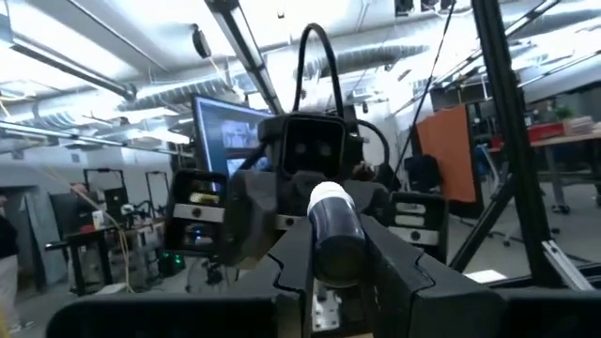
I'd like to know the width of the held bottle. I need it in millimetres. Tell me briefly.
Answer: From the image, the width of the held bottle is estimated at 15 millimeters.
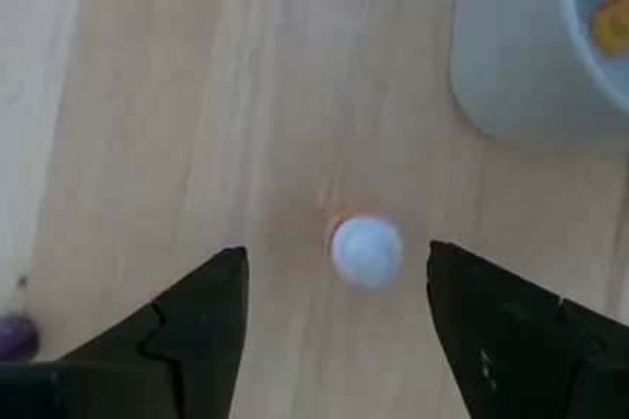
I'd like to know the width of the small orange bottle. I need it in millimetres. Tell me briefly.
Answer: From the image, the width of the small orange bottle is estimated at 19 millimeters.
